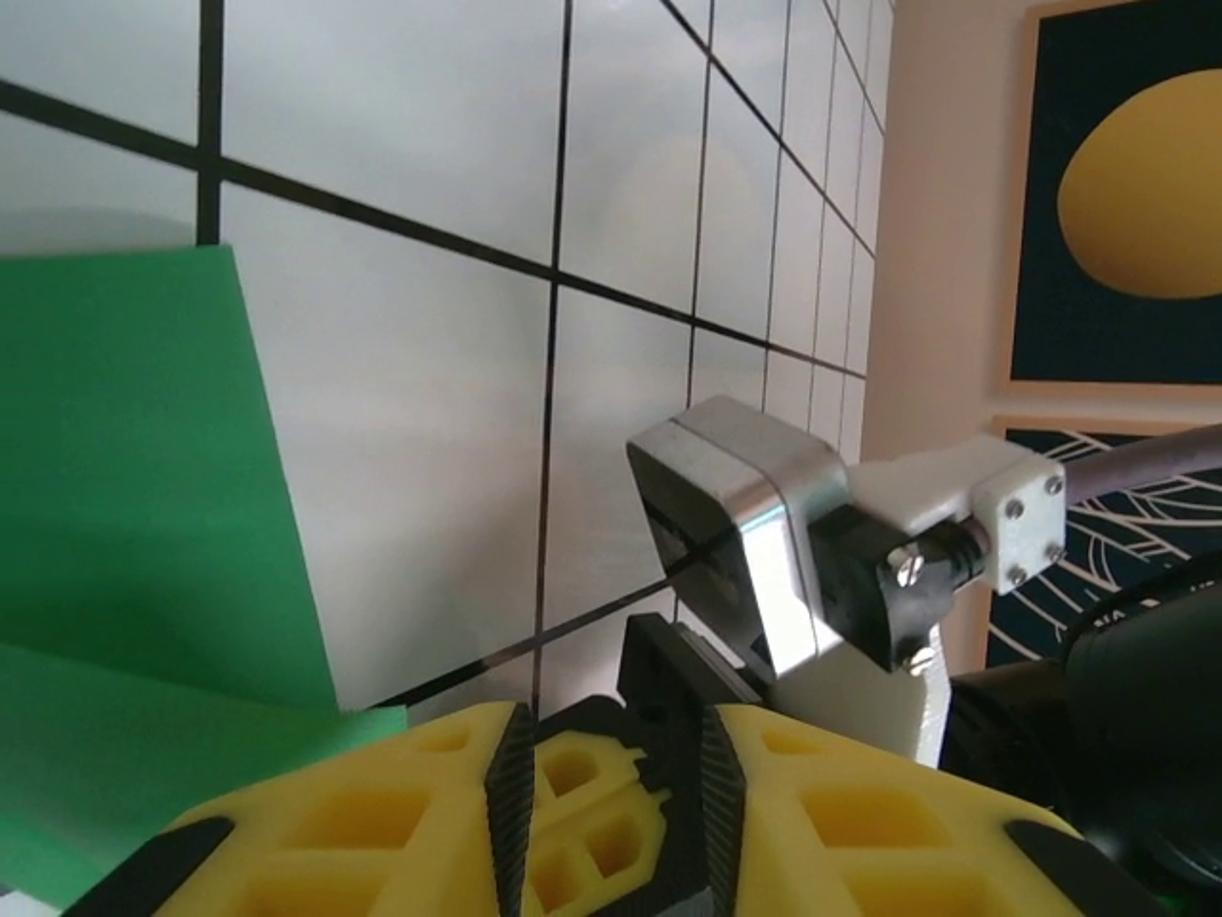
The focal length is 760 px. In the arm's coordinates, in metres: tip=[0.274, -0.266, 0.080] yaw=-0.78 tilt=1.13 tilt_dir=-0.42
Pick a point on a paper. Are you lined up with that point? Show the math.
Paper: pixel (134, 518)
Where the gripper would land if it went straight down: (237, 642)
Error right in the image: about -0.015 m
Error up in the image: about 0.024 m
Image right, in the arm's axes = (cos(yaw), sin(yaw)) = (cos(-0.78), sin(-0.78)) = (0.711, -0.703)
Image up, in the arm's axes = (-sin(yaw), cos(yaw)) = (0.703, 0.711)
Move = error right * image right + error up * image up = -0.015 * (0.711, -0.703) + 0.024 * (0.703, 0.711) = (0.006, 0.028) m
Target = tip + move = (0.274, -0.266) + (0.006, 0.028) = (0.280, -0.238) m
Distance to move = sqrt(0.006^2 + 0.028^2) = 0.029 m
Lined up (within 0.02 m)? 0.029 >= 0.02, so no
